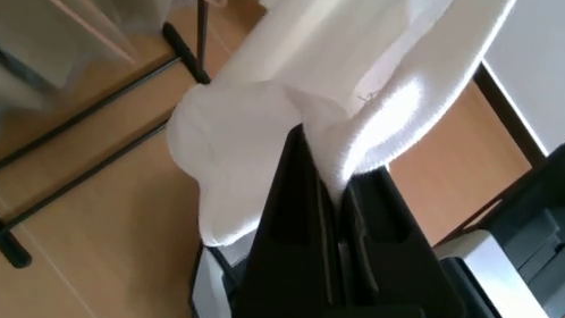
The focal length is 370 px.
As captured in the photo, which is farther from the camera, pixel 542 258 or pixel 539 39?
pixel 539 39

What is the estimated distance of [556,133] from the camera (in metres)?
1.389

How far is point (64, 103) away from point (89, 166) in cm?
21.4

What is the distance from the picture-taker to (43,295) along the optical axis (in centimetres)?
111.5

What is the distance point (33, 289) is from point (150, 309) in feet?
1.094

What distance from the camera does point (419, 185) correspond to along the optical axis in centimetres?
140.0

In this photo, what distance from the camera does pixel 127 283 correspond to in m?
1.168

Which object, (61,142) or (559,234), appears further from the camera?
(61,142)

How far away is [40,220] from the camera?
114.0 cm

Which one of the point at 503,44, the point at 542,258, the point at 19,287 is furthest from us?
the point at 503,44

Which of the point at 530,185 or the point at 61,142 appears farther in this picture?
the point at 61,142

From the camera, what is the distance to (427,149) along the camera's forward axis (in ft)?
4.693

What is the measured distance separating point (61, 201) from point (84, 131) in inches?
8.90

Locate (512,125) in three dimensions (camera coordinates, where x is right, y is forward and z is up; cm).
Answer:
(95.0, 148.8, 13.9)

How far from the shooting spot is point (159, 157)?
1.235 m

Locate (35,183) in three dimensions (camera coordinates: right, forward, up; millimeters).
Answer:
(-746, 1148, -73)

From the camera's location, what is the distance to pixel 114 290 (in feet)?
3.797

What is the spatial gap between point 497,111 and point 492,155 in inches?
7.42

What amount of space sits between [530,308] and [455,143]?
45.29 inches

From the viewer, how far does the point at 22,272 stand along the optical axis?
1111 mm

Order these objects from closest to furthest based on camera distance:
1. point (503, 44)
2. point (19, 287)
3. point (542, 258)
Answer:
point (542, 258)
point (19, 287)
point (503, 44)

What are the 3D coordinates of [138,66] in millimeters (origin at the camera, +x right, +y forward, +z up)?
(-480, 1251, 311)

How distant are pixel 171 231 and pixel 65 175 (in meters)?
0.366
